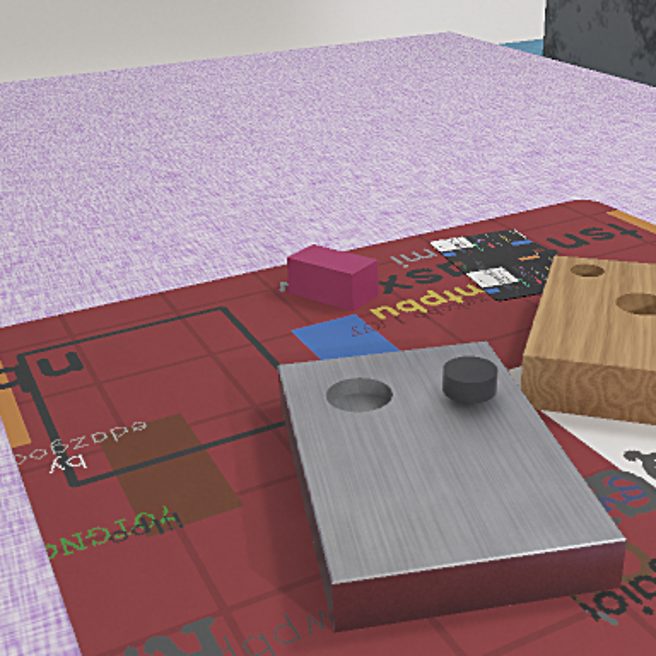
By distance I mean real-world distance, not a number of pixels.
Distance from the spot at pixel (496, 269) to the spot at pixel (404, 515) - 0.239 m
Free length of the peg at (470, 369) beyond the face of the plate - 0.009 m
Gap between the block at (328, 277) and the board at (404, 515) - 0.079 m
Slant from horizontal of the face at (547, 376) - 90°
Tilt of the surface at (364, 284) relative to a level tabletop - 90°
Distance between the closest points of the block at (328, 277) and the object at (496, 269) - 0.052 m
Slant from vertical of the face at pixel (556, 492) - 90°
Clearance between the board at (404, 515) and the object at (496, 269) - 0.079 m
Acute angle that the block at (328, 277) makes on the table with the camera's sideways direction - 37°
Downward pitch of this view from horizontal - 27°
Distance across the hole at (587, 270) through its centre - 0.015 m
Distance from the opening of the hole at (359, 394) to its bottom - 0.007 m
